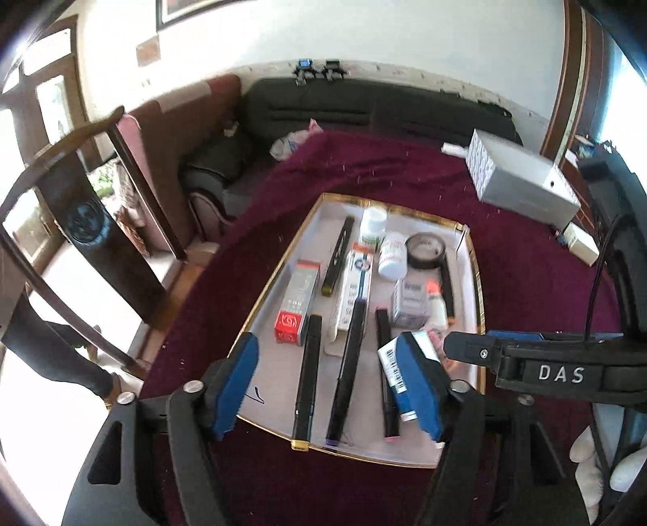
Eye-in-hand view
(1) What would you say the width of the red-ended box at (290,322) is, in cm?
Solution: 3.0
(2) Given the grey box at (513,178) and the black marker at (304,408), return the one farther from the camera.
Solution: grey box
(3) Estimate, in the real 3D scene, the distance from the red-ended box at (290,322) to the black marker at (304,408). Answer in cm.
Solution: 8.5
(4) Report the depth value at the red-ended box at (290,322). Answer in cm.
Solution: 23.4
